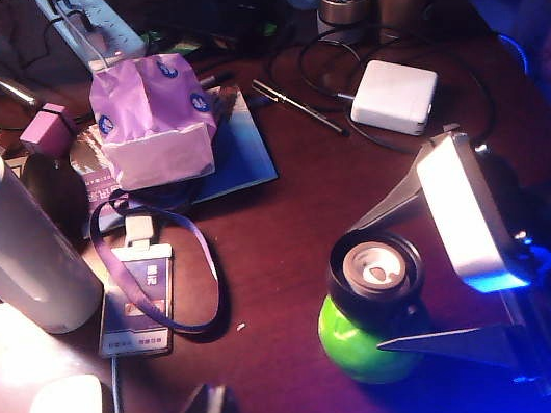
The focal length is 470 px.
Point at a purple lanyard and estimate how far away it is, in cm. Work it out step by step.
Location: (123, 278)
Edges: (124, 292), (198, 230)
Size in pixels = √((198 − 124)² + (292 − 230)²) = 97 px
True size ≈ 8.9 cm
Distance from the camera = focal length × true size ÷ size in pixels = 470 × 8.9 ÷ 97 = 43.1 cm
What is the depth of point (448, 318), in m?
0.40
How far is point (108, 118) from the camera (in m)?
0.46
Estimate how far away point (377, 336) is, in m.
0.32
